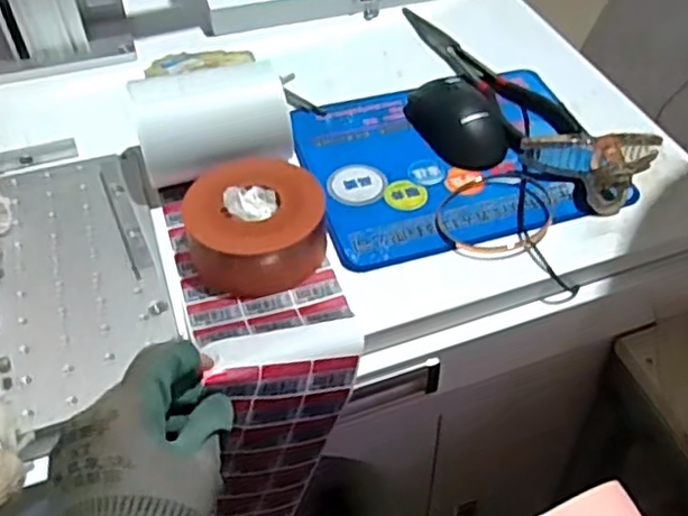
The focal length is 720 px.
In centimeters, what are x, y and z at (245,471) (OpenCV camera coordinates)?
(-6.6, 14.5, 50.2)

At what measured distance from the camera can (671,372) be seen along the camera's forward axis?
1.848ft

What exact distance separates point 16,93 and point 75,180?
152 mm

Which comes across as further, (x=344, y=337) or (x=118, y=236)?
(x=118, y=236)

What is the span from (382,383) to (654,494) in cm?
30.4

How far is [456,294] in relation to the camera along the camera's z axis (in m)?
0.505

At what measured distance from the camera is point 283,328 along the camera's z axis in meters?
0.479

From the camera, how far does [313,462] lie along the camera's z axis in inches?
21.07

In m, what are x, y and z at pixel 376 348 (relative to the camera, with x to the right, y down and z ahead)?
(0.023, 0.061, 0.488)

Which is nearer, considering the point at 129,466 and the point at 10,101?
the point at 129,466

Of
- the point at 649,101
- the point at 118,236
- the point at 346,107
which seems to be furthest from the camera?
the point at 649,101

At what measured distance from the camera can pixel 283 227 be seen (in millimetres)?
507

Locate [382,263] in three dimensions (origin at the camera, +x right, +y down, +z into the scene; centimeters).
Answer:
(2.8, 0.3, 52.2)

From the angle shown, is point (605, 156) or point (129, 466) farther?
point (605, 156)

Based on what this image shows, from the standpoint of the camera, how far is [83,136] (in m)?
0.635

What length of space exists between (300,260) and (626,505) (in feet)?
0.853

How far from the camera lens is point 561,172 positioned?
565mm

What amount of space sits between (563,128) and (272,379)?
13.51 inches

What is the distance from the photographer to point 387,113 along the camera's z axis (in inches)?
25.21

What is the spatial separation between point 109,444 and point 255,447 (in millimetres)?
139

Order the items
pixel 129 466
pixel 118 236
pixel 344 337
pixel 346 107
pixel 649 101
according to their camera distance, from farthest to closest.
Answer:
1. pixel 649 101
2. pixel 346 107
3. pixel 118 236
4. pixel 344 337
5. pixel 129 466

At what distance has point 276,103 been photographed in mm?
564

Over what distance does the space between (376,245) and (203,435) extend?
0.634 ft
